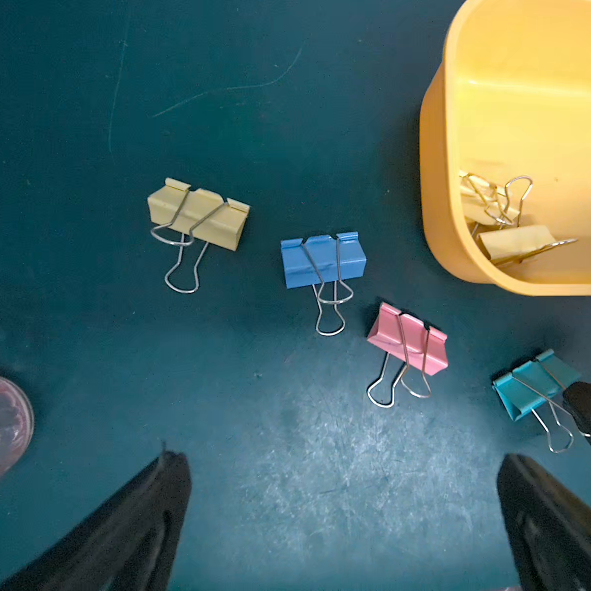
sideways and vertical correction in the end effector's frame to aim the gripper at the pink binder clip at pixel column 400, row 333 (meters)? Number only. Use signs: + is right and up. +0.036, -0.034
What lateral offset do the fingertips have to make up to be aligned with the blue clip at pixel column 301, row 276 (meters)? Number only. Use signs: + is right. -0.026
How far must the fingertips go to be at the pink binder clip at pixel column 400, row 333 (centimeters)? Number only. 12.5
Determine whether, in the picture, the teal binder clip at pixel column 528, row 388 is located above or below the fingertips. above
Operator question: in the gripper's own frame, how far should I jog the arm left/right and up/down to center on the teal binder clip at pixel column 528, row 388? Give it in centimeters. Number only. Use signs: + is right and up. +12.7, -7.4
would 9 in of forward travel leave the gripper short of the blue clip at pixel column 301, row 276 no
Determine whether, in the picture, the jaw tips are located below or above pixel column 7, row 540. above
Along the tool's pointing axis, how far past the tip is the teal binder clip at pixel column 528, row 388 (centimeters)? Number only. 11.1
